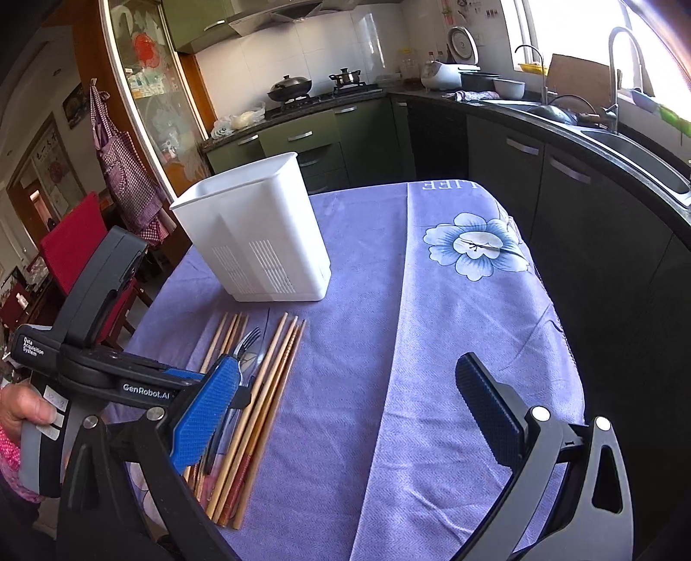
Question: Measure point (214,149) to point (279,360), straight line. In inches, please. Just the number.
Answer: 67.9

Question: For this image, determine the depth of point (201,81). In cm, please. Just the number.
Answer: 144.5

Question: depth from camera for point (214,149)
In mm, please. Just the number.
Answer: 1445

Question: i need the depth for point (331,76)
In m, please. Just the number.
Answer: 1.455

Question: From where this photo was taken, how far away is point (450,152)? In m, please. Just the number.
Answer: 0.999

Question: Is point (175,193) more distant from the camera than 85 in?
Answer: no

